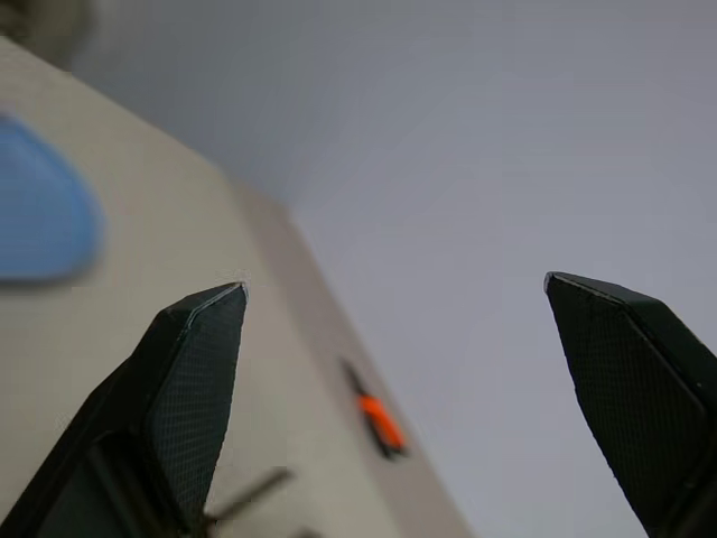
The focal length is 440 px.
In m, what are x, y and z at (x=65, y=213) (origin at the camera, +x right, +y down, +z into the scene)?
(-0.248, -0.047, 0.378)

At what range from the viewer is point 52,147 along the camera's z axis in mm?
446

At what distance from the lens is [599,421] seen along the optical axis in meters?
0.082

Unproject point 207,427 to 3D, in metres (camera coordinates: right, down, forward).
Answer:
(-0.026, 0.028, 0.079)

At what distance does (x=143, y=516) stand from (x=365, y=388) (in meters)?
0.633

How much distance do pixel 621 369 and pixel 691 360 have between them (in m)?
0.013

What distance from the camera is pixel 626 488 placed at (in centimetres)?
7.4

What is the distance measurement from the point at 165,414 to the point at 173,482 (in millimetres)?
11

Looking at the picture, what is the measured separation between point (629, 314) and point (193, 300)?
7.6 centimetres

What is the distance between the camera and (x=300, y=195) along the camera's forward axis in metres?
0.910

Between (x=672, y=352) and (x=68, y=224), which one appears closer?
(x=672, y=352)

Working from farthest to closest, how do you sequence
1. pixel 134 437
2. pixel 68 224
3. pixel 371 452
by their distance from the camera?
1. pixel 371 452
2. pixel 68 224
3. pixel 134 437

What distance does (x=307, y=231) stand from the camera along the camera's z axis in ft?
2.915

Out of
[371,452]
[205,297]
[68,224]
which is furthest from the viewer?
[371,452]

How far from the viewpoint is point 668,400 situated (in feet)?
0.210

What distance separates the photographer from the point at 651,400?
68 millimetres

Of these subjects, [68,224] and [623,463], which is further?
[68,224]

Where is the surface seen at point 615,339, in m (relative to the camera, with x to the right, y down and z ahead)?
(0.046, 0.012, 0.076)

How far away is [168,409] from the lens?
64 mm

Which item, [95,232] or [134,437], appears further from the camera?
[95,232]

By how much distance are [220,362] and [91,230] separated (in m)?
0.377

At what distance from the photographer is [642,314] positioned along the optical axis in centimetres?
7.2
